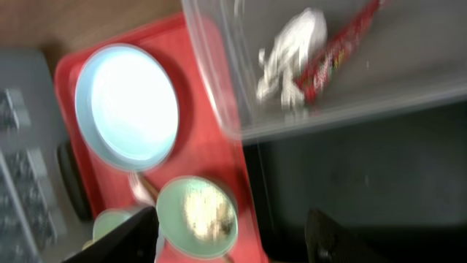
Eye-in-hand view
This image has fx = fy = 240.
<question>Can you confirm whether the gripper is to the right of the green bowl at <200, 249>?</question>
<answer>yes</answer>
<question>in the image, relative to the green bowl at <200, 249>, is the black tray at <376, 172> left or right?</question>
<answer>right</answer>
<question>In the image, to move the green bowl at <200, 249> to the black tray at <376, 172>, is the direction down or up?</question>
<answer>up</answer>
